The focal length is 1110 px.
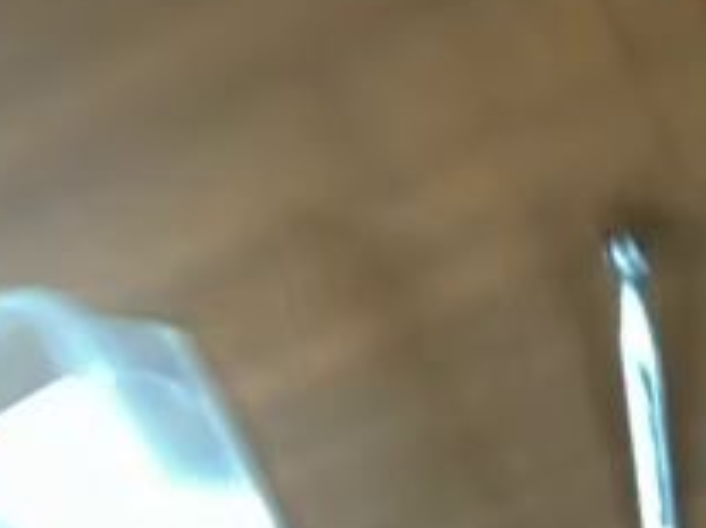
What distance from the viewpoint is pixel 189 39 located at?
1.391 feet

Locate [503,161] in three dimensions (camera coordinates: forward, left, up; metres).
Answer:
(0.389, -0.054, 0.037)

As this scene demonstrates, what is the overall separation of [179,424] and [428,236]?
113 millimetres

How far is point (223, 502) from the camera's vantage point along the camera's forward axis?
414 mm

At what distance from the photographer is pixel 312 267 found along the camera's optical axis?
40.8 centimetres

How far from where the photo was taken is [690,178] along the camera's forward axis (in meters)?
0.37

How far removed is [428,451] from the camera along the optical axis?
394 millimetres

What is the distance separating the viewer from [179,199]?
0.42 m

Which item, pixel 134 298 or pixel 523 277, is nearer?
pixel 523 277

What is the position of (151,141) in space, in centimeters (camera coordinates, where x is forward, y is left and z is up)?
(42.7, 7.4, 4.7)

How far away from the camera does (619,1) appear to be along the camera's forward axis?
0.38 m

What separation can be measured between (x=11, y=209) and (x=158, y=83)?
75 millimetres

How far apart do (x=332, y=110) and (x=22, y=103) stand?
12.5cm

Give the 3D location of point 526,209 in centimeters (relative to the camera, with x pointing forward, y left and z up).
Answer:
(38.6, -6.2, 1.9)

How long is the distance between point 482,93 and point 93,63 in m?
0.15

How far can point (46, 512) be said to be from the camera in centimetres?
43.4

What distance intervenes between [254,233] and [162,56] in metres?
0.08

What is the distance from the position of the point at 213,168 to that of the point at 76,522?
0.451 ft

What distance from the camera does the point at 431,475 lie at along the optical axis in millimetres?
393
